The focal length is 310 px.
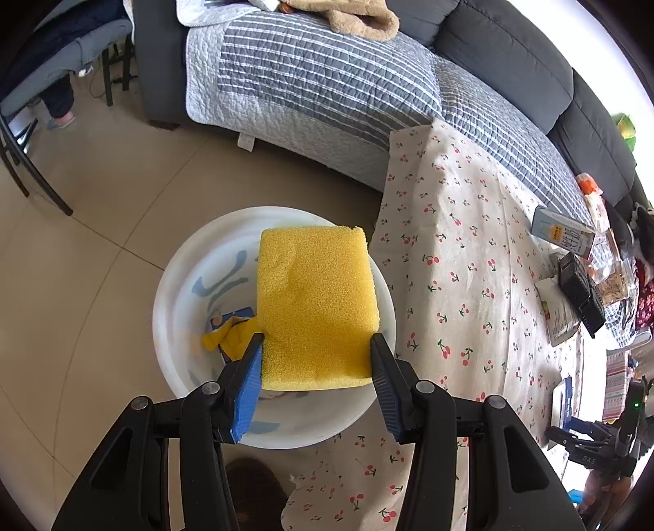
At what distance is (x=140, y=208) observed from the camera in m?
0.49

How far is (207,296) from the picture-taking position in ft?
0.87

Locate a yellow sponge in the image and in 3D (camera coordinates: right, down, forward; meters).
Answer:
(314, 302), at (-0.002, 0.012, 0.110)

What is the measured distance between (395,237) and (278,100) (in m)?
0.37

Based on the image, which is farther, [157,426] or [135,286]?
[135,286]

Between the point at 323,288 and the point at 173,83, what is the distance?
2.309 ft

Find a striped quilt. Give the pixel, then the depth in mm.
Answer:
(310,82), 370 mm

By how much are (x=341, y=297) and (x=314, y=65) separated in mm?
456

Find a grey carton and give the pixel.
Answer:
[562,233]

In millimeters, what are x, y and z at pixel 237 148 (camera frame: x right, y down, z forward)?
(-233, -362, 622)

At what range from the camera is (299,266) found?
117 millimetres

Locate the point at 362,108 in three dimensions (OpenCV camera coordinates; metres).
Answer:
(0.080, -0.313, 0.388)

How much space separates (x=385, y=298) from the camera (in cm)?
20.8

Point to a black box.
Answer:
(580, 286)

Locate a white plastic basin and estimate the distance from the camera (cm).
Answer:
[179,286], 17.3 cm

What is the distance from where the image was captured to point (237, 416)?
6.1cm

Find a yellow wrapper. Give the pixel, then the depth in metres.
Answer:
[230,333], 0.292 metres

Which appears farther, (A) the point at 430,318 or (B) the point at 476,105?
(B) the point at 476,105

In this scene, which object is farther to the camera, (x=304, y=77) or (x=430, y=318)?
(x=304, y=77)

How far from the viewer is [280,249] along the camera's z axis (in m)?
0.12

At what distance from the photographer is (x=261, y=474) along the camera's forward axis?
0.33 metres

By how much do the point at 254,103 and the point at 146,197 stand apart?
35.0cm

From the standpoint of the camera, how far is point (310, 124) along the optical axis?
0.46 m
